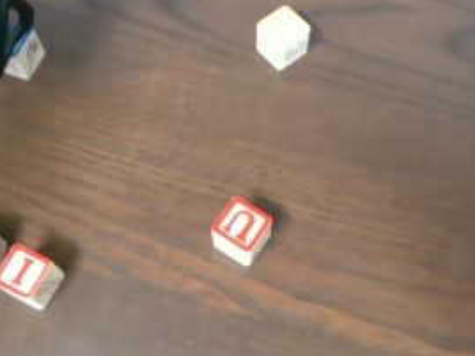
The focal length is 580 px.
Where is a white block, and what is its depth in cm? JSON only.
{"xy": [282, 29], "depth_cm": 43.7}
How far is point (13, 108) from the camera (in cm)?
45.8
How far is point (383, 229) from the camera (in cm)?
40.7
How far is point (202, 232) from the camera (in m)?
0.413
